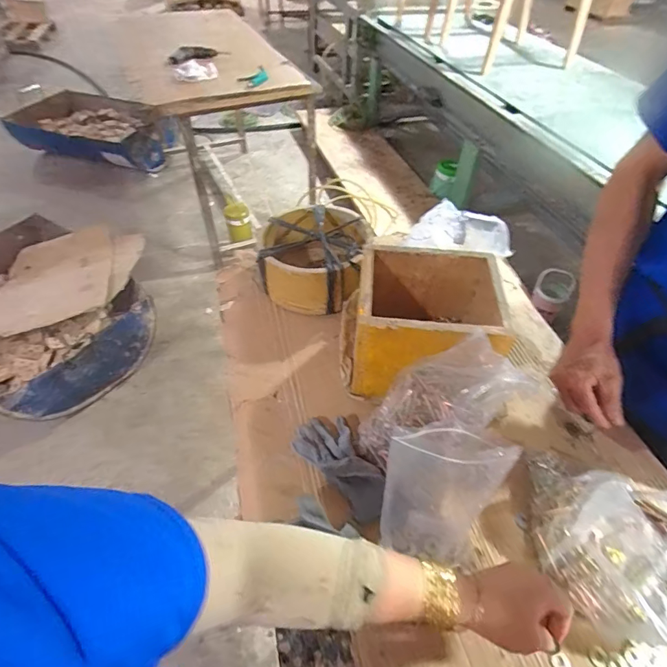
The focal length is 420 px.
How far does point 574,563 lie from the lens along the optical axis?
20.08 inches

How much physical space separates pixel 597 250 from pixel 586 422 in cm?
27.1

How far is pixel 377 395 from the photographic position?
0.666 m

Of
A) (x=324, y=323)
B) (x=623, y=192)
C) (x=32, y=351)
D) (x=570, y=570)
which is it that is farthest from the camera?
(x=32, y=351)

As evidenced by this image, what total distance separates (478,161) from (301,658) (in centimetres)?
249.5

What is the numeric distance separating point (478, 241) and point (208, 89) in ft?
5.103

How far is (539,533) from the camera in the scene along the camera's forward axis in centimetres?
53.4

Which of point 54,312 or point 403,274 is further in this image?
point 54,312

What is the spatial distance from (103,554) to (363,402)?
484 mm

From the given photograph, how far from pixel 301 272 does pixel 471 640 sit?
1.899 ft

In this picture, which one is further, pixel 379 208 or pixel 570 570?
pixel 379 208

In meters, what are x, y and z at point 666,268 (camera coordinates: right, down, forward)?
(0.440, -0.086, 0.548)

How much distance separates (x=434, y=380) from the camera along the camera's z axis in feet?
1.932

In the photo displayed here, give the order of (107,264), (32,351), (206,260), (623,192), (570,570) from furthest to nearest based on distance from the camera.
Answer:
(206,260) → (107,264) → (32,351) → (623,192) → (570,570)

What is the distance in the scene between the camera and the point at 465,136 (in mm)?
2352

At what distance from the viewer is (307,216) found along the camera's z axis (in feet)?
2.936

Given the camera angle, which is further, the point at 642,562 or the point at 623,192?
the point at 623,192

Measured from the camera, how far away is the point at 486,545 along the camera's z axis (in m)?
0.543

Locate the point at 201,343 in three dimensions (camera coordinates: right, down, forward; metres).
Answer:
(-0.591, 0.045, 1.864)

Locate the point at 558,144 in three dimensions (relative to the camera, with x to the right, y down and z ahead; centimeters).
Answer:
(101.1, -84.8, 186.5)

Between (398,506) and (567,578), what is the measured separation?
0.214 m

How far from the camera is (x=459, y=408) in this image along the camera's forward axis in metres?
0.581

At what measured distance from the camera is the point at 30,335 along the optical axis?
167.1cm
